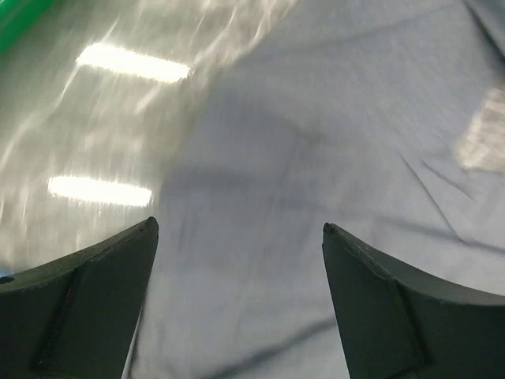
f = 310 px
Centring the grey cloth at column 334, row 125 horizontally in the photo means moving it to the left.
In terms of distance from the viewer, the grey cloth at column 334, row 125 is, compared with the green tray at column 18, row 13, farther.
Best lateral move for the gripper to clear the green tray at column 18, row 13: right.
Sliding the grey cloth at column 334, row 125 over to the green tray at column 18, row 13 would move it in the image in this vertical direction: up.
